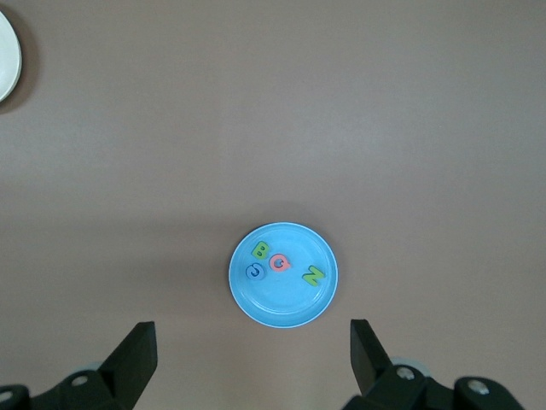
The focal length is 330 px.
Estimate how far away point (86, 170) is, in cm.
60.5
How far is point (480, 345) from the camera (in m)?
0.63
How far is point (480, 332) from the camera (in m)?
0.63
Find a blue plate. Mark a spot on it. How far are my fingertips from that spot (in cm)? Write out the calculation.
Where the fingertips would meet: pixel (253, 326), depth ≈ 16.4 cm
Blue plate: pixel (283, 266), depth ≈ 61.0 cm
Ahead = object depth - fingertip depth = 61.0 - 16.4 = 44.6 cm
Right of the fingertips ≈ 2.7 cm
Down from the fingertips ≈ 5.2 cm
Straight-line distance = √(ahead² + right² + down²) = √(44.6² + 2.7² + 5.2²) = 45.0 cm
